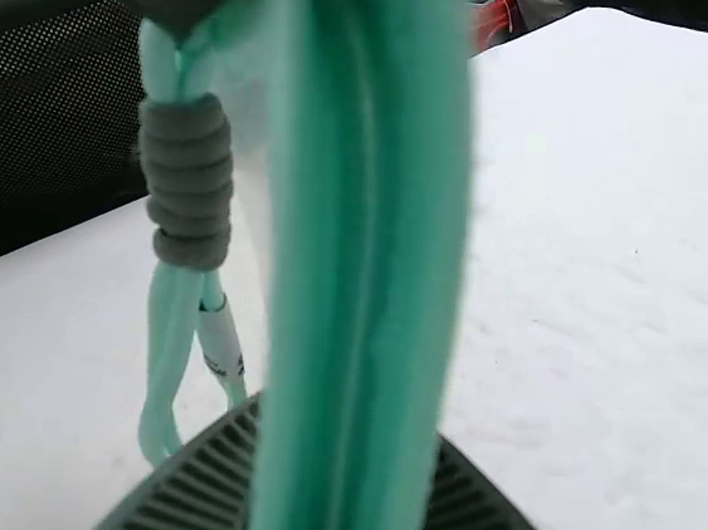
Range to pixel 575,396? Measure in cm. approx. 26.3cm
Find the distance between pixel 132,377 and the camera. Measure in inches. approx. 12.7in
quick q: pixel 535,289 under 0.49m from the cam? yep
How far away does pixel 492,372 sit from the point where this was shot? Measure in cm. approx. 28.2cm
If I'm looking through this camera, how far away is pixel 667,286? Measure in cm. approx. 29.7cm
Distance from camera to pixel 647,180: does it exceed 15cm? yep
